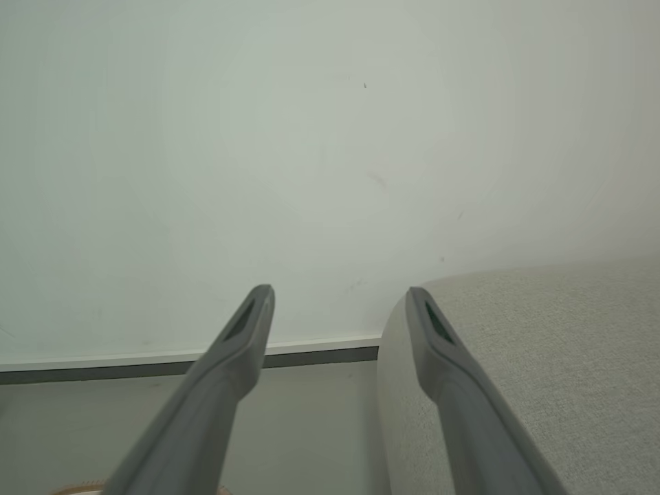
Depth comparison of the spot at (49, 104) and the spot at (543, 405): the farther is the spot at (49, 104).
The spot at (332, 187) has a depth from the camera of sixty-two centimetres.
The distance between the lens and the spot at (168, 202) is sixty-three centimetres.
The real-world distance between the spot at (117, 172) and the spot at (543, 405) is approximately seventy centimetres.
The picture puts the spot at (117, 172) at a depth of sixty-one centimetres.
By my estimate, the spot at (116, 205) is sixty-three centimetres from the camera.
The z-distance from the camera to the spot at (1, 72) is fifty-four centimetres.
